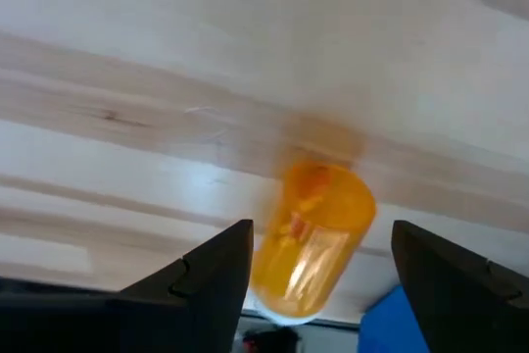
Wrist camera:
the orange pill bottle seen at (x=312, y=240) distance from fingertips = 1.1 centimetres.
